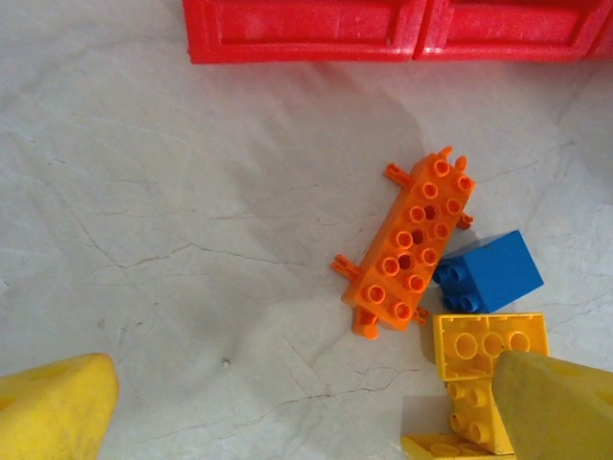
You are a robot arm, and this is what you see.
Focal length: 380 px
Quick one: is the blue brick leftward of the tool tip? No
how much up/down does the arm need to go, in the tool frame, to face the red container near (228, 31) straight on You need 8.0 centimeters up.
is the orange lego near (390, 280) left of the jaws No
if the hand moves 10 centimeters straight ahead, does it still fall short of the red container near (228, 31) Yes
What left-right shift would put the TCP in line with the red container near (228, 31)? My estimate is 3.5 centimeters to the left.
